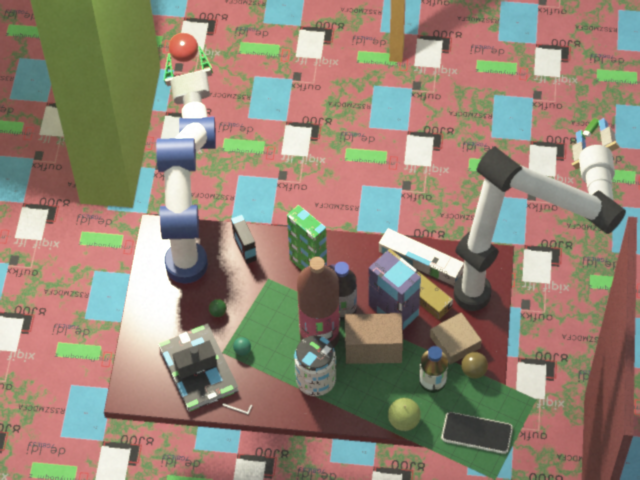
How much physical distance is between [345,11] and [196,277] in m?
1.596

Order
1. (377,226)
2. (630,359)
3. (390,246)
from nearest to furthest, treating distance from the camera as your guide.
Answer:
1. (630,359)
2. (390,246)
3. (377,226)

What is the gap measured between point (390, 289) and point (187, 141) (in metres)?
0.541

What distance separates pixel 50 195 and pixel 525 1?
1543 mm

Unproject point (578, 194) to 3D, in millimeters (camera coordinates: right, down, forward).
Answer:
(529, -93, 3591)

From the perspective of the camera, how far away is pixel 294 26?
5268 millimetres

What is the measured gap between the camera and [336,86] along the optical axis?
5.147 m

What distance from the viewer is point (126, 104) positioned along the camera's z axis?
4.704 m

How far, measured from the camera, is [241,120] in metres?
5.089

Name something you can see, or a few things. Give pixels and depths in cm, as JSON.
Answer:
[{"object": "ball", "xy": [242, 346], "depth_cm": 382.7}]

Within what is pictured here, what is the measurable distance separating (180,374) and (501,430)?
2.295 ft

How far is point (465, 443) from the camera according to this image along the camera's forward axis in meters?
3.727

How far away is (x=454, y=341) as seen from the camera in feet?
12.547

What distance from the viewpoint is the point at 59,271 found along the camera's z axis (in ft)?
15.850

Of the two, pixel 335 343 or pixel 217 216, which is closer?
pixel 335 343

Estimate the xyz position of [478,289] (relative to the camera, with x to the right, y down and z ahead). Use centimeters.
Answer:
(34.9, 10.9, 386.1)

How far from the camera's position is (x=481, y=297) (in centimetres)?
388.5

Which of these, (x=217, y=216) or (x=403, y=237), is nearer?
(x=403, y=237)
